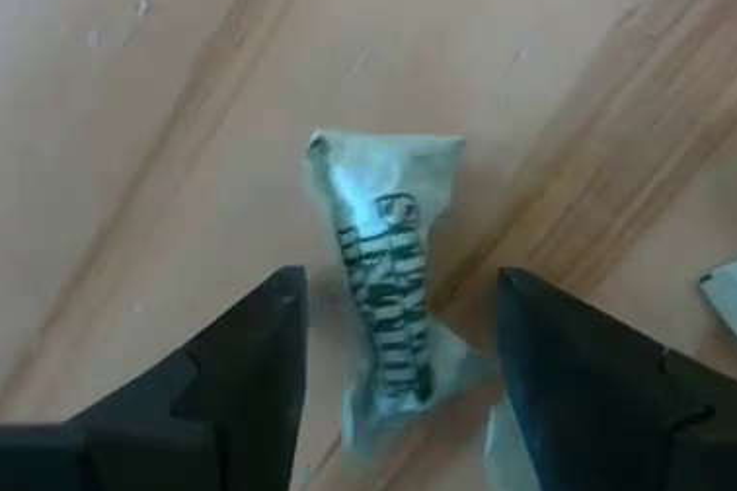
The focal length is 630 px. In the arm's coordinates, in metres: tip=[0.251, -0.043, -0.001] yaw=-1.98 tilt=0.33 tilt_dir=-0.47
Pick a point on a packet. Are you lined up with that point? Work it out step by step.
Packet: at (377, 176)
Where the gripper would land: (404, 295)
Offset right in the picture ≈ -0.006 m
Offset up in the picture ≈ 0.020 m
Picture right, in the arm's axes = (cos(yaw), sin(yaw)) = (cos(-1.98), sin(-1.98)) = (-0.398, -0.917)
Picture up, in the arm's axes = (-sin(yaw), cos(yaw)) = (0.917, -0.398)
Move = offset right * picture right + offset up * picture up = -0.006 * (-0.398, -0.917) + 0.020 * (0.917, -0.398) = (0.021, -0.002) m
New position = tip + move = (0.251, -0.043) + (0.021, -0.002) = (0.272, -0.045) m
Length of the move = sqrt(0.021^2 + (-0.002)^2) = 0.021 m
Lined up (within 0.02 m)? 0.021 >= 0.02, so no
